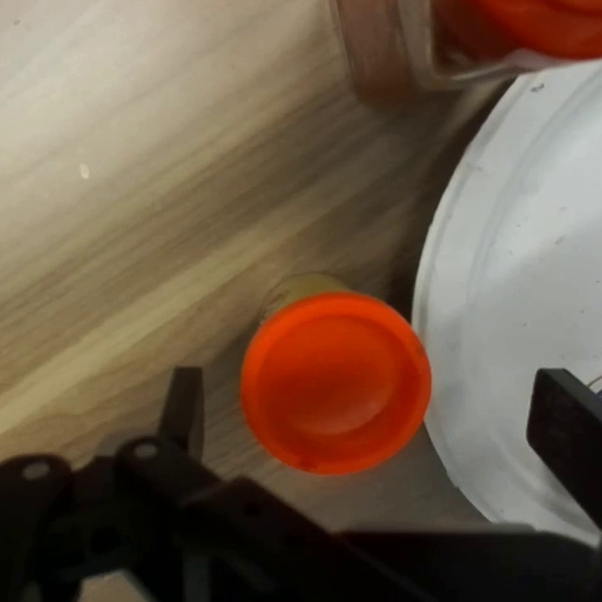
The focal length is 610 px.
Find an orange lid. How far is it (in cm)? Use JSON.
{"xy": [334, 390], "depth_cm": 16.6}
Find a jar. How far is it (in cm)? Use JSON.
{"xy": [423, 44], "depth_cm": 11.4}
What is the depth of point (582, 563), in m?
0.087
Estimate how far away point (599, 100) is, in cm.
18.4
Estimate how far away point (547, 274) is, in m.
0.209
